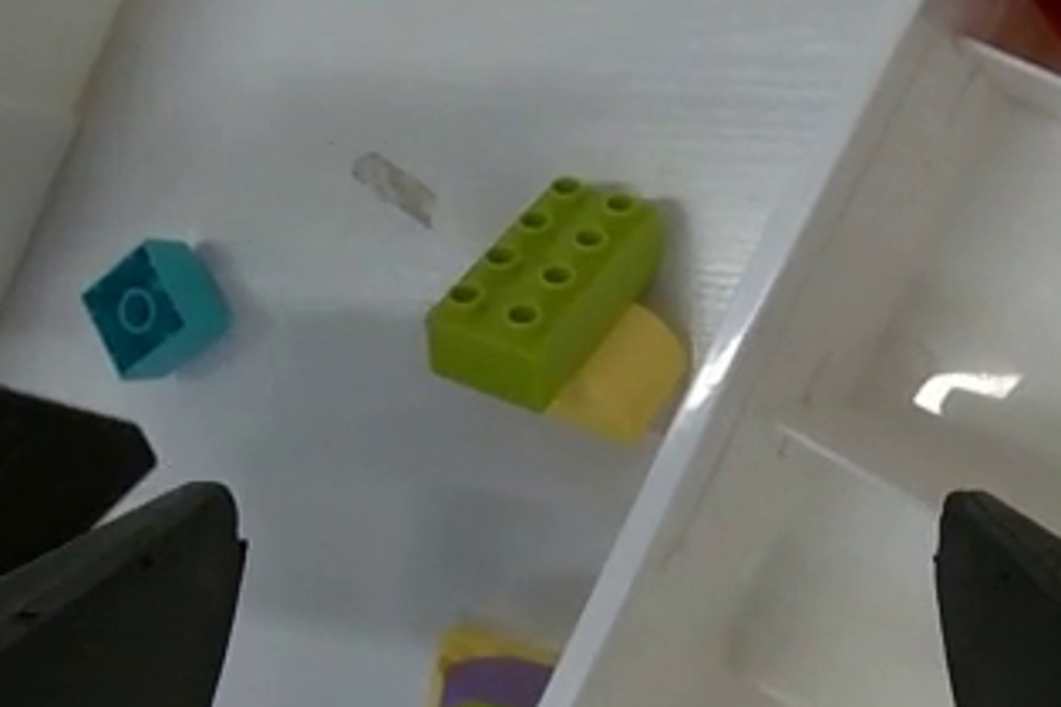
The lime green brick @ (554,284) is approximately 3.4 centimeters in width.
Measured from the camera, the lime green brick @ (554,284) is 32.2 centimeters away.
